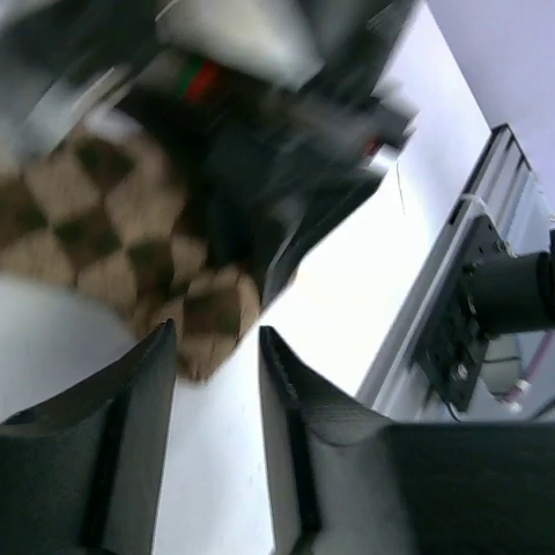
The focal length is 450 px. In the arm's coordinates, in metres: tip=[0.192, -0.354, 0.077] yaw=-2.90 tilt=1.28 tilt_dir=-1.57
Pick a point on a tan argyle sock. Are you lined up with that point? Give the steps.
Tan argyle sock: pixel (93, 220)
Going straight down, the gripper lands at: (127, 356)
Gap right in the picture ~ -0.027 m
Gap up in the picture ~ 0.053 m
Picture right, in the arm's axes = (cos(yaw), sin(yaw)) = (cos(-2.90), sin(-2.90)) = (-0.971, -0.239)
Picture up, in the arm's axes = (-sin(yaw), cos(yaw)) = (0.239, -0.971)
Move = gap right * picture right + gap up * picture up = -0.027 * (-0.971, -0.239) + 0.053 * (0.239, -0.971) = (0.039, -0.045) m
New position = tip + move = (0.192, -0.354) + (0.039, -0.045) = (0.231, -0.399) m
Distance to move = sqrt(0.039**2 + (-0.045)**2) = 0.060 m
Lined up (within 0.02 m)? 0.060 >= 0.02, so no
